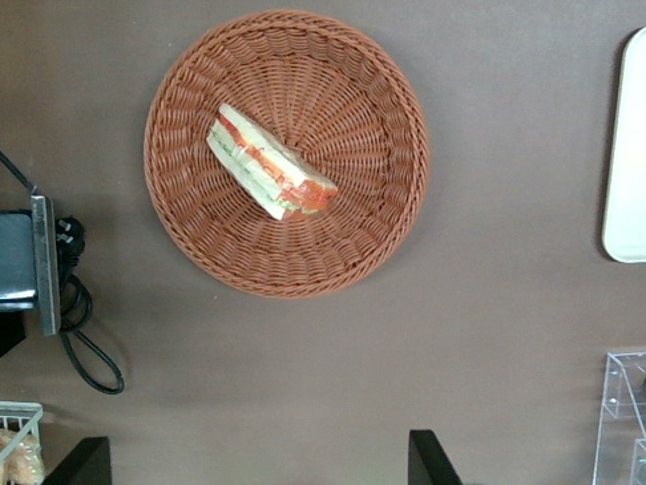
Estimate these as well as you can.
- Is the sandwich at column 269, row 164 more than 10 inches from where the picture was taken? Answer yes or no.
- Yes
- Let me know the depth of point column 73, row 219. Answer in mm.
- 601 millimeters
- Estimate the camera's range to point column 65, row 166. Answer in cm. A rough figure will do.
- 59 centimeters
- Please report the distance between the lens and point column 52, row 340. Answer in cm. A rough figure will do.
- 65 centimeters
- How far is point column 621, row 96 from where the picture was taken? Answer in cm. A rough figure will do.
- 56 centimeters
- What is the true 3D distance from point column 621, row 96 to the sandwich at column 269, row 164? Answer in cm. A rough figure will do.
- 40 centimeters
